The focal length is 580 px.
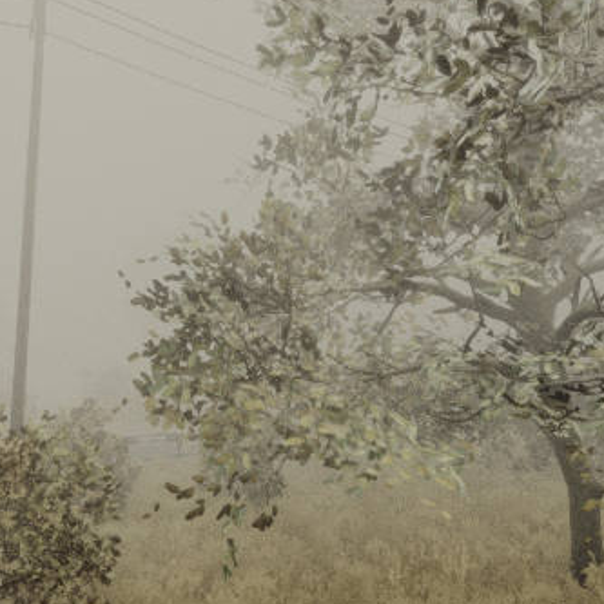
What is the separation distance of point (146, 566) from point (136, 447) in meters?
14.3

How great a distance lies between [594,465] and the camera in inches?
666

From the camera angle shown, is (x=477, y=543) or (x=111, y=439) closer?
(x=477, y=543)

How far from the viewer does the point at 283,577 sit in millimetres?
8862

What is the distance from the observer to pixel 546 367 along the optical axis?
23.6 ft

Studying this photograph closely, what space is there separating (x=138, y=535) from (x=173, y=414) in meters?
5.55

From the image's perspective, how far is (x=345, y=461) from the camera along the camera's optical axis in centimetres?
849

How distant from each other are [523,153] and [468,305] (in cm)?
257

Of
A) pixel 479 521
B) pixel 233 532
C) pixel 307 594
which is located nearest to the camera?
pixel 307 594

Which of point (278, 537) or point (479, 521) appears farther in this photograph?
point (479, 521)

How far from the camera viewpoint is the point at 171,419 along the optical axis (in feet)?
21.7

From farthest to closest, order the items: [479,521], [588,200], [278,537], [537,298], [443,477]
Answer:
[479,521] → [278,537] → [537,298] → [588,200] → [443,477]

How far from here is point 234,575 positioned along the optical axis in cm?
834

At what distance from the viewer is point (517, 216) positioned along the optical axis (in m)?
5.30

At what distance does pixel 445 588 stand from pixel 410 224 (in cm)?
483

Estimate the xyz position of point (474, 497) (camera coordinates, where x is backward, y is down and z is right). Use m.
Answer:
(-13.47, 4.20, 3.70)

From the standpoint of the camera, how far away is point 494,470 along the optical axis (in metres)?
17.3

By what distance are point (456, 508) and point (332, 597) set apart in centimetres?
527

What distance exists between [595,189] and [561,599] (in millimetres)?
5814

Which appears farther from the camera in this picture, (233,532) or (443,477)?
(233,532)

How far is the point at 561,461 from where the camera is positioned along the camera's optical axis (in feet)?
31.3
